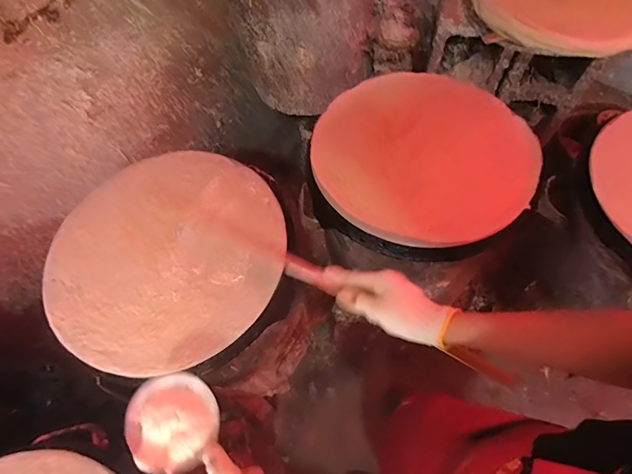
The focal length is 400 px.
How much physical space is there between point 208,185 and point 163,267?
15.3 cm

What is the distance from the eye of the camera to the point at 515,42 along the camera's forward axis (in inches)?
32.74

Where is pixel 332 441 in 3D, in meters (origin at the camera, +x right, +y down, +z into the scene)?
(0.050, 0.619, 1.200)

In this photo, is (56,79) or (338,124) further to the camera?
(56,79)

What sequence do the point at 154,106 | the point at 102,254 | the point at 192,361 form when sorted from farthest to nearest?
the point at 154,106 > the point at 102,254 > the point at 192,361

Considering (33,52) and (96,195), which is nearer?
(96,195)

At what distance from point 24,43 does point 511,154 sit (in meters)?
0.95

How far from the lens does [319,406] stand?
125.7cm

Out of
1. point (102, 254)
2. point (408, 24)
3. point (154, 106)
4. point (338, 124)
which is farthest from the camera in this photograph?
point (154, 106)

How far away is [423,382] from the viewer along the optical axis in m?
1.30

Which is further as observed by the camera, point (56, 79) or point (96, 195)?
point (56, 79)

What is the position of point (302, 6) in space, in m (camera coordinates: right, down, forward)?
(-0.031, -0.507, 0.874)

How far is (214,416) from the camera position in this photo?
0.43 meters

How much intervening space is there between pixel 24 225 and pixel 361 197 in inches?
35.40

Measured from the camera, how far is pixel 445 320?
0.45 meters

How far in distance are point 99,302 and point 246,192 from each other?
27.4cm

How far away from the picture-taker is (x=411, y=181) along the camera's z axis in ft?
2.16

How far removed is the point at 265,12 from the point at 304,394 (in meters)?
1.08

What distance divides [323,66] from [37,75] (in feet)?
2.09

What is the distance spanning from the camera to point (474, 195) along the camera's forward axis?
63.0 cm

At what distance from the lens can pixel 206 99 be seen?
1252 millimetres

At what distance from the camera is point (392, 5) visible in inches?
39.17

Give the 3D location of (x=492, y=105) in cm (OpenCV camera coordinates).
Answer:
(31.5, -23.5, 71.0)
